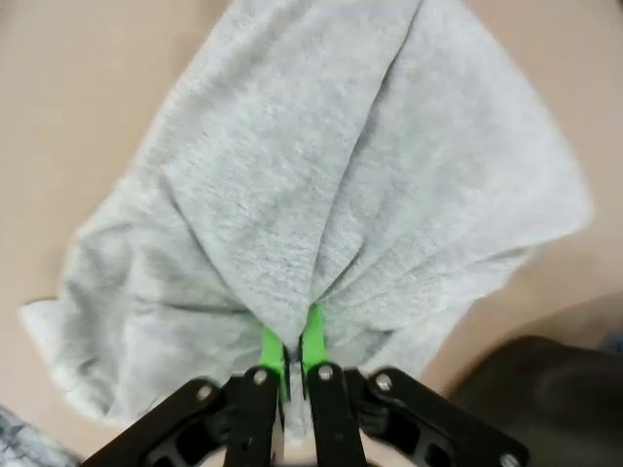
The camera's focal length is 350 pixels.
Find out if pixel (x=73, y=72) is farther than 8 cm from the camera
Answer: yes
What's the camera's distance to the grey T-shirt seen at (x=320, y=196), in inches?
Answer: Somewhere near 5.3 in.
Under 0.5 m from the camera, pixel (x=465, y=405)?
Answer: yes
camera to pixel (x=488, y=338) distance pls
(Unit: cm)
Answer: It's about 21.2 cm away.
